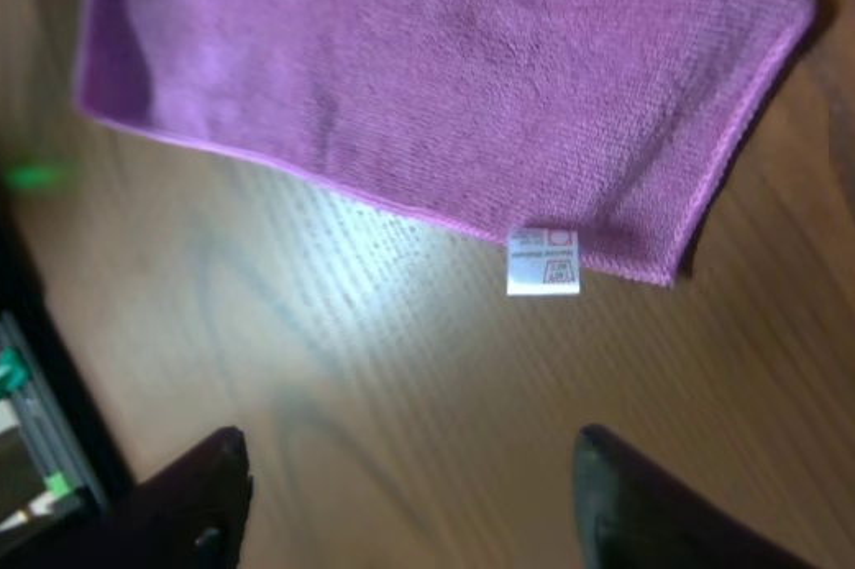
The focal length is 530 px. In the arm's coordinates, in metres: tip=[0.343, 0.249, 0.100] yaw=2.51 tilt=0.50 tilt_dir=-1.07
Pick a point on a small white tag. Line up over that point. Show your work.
Small white tag: at (542, 248)
Going straight down, the gripper lands at: (543, 308)
Gap right in the image ≈ 0.004 m
Gap up in the image ≈ 0.027 m
Image right, in the arm's axes = (cos(yaw), sin(yaw)) = (cos(2.51), sin(2.51)) = (-0.807, 0.590)
Image up, in the arm's axes = (-sin(yaw), cos(yaw)) = (-0.590, -0.807)
Move = gap right × image right + gap up × image up = 0.004 × (-0.807, 0.590) + 0.027 × (-0.590, -0.807) = (-0.019, -0.019) m
Target = tip + move = (0.343, 0.249) + (-0.019, -0.019) = (0.324, 0.230) m
Distance to move = √((-0.019)² + (-0.019)²) = 0.027 m
Lined up already (within 0.02 m)? 0.027 ≥ 0.02, so no
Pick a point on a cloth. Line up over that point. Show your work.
Cloth: at (501, 104)
Going straight down, the gripper lands at: (543, 308)
Gap right in the image ≈ -0.018 m
Gap up in the image ≈ 0.071 m
Image right, in the arm's axes = (cos(yaw), sin(yaw)) = (cos(2.51), sin(2.51)) = (-0.807, 0.590)
Image up, in the arm's axes = (-sin(yaw), cos(yaw)) = (-0.590, -0.807)
Move = gap right × image right + gap up × image up = -0.018 × (-0.807, 0.590) + 0.071 × (-0.590, -0.807) = (-0.027, -0.068) m
Target = tip + move = (0.343, 0.249) + (-0.027, -0.068) = (0.316, 0.181) m
Distance to move = √((-0.027)² + (-0.068)²) = 0.073 m
Lined up already (within 0.02 m)? 0.073 ≥ 0.02, so no
